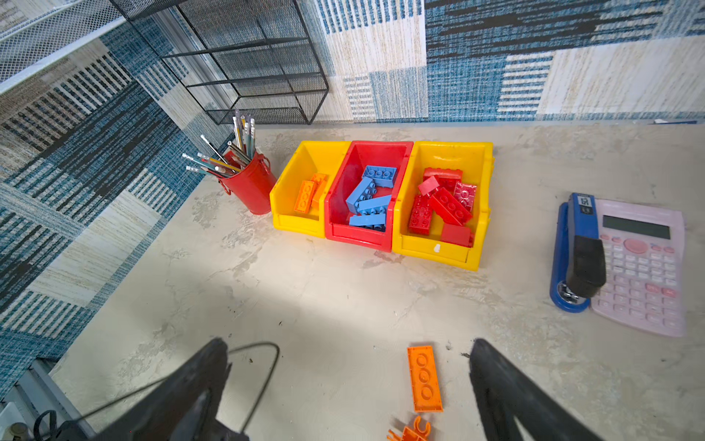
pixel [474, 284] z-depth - 35.2 centimetres
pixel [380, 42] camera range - 50.6 centimetres
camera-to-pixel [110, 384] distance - 44.0 centimetres
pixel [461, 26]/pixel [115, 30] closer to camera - Pixel [461, 26]
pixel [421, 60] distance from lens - 50.4 centimetres
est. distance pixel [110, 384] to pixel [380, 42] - 78.5 centimetres
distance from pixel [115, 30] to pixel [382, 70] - 62.0 centimetres
